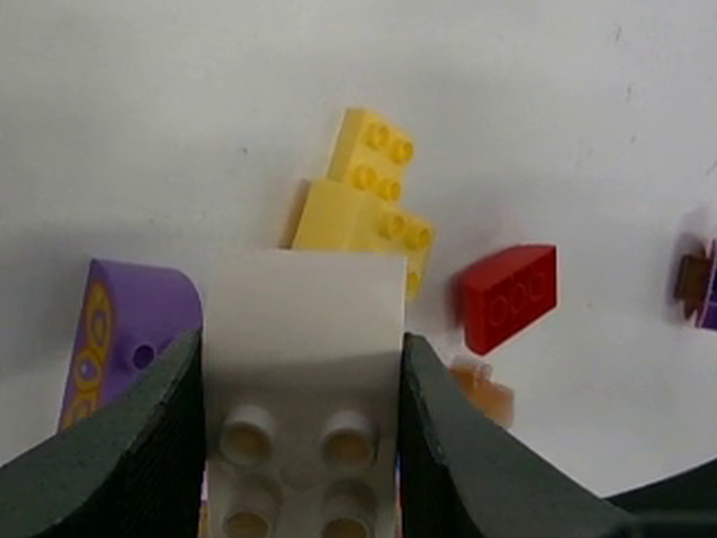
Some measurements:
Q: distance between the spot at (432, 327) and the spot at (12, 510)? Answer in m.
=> The vector from the spot at (432, 327) to the spot at (12, 510) has a length of 0.316 meters.
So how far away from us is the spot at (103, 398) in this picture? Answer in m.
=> In this image, the depth of the spot at (103, 398) is roughly 0.239 meters.
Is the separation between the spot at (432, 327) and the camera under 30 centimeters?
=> no
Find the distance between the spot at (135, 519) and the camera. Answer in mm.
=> Measured from the camera, the spot at (135, 519) is 92 millimeters away.
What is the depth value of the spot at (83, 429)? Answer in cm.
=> The range from the camera to the spot at (83, 429) is 10.0 centimeters.
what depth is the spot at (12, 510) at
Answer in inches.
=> The camera is separated from the spot at (12, 510) by 2.9 inches.
